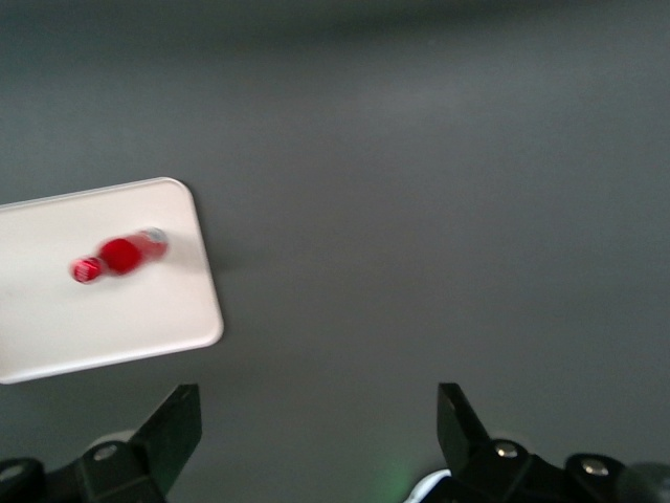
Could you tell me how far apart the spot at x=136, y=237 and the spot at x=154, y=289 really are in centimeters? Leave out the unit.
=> 12.5
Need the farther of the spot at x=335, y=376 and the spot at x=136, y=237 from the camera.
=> spot at x=335, y=376
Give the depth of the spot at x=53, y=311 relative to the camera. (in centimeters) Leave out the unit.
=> 60.9
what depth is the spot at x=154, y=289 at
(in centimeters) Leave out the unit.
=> 61.8
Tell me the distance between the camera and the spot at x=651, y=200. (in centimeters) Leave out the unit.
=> 66.2
